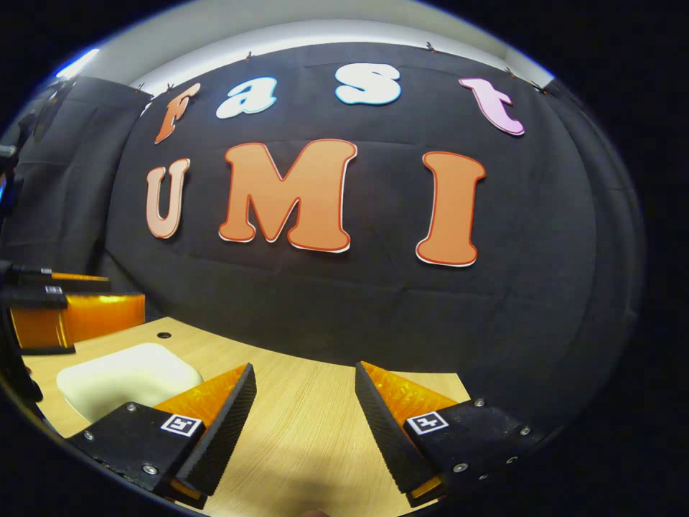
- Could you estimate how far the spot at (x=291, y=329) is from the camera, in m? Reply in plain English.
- The spot at (x=291, y=329) lies at roughly 0.592 m from the camera.
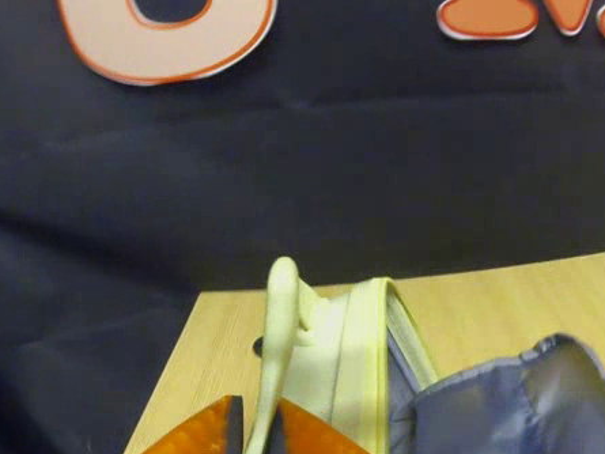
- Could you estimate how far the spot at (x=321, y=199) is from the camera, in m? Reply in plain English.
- The spot at (x=321, y=199) lies at roughly 0.606 m from the camera.
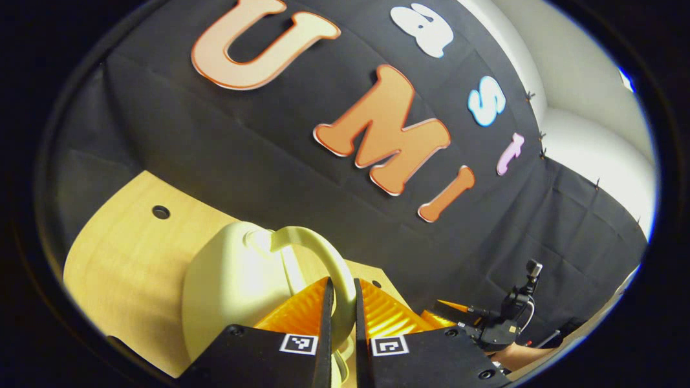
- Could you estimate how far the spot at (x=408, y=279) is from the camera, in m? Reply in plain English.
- The spot at (x=408, y=279) lies at roughly 1.032 m from the camera.
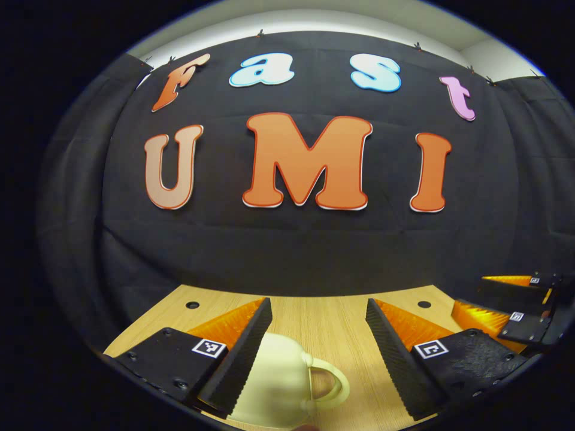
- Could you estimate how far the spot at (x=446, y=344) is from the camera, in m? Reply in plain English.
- The spot at (x=446, y=344) lies at roughly 0.046 m from the camera.
